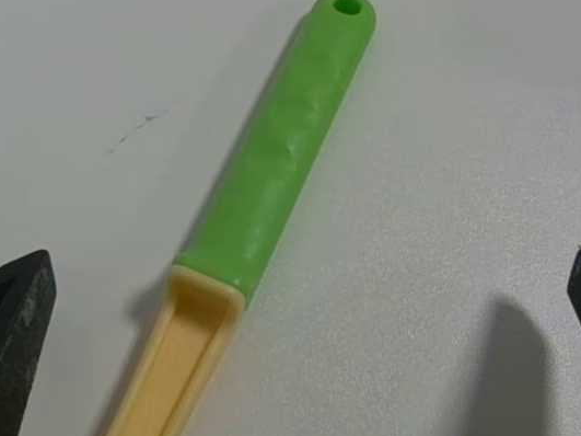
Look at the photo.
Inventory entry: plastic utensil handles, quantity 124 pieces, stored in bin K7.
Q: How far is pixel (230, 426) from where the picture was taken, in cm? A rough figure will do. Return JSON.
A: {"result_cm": 12}
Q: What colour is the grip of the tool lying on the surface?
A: Green
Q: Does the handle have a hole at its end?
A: Yes, it does.
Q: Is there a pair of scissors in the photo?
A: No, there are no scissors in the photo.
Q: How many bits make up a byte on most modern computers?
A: Eight bits
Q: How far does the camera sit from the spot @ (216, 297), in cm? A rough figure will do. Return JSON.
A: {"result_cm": 13}
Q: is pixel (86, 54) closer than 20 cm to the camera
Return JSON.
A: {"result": true}
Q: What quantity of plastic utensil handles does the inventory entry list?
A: 124 pieces
